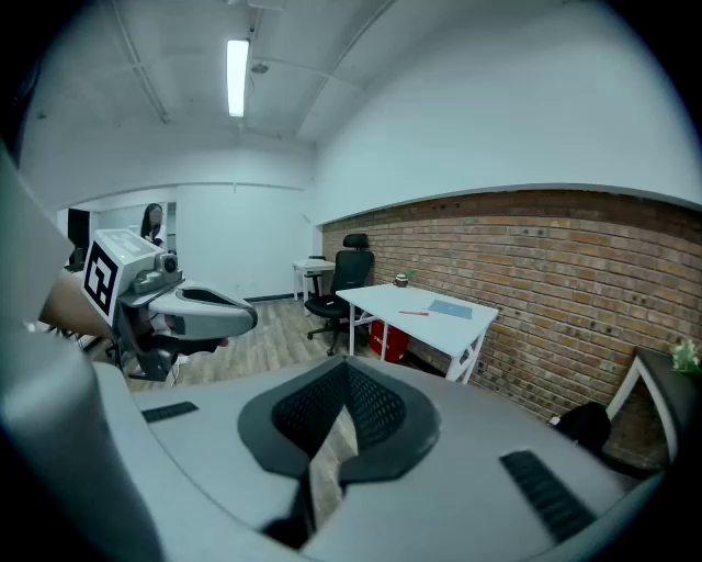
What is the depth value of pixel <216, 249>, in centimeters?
233.8 cm.
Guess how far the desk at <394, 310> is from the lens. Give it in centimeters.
79.4 cm.
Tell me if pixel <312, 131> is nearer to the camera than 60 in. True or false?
False.
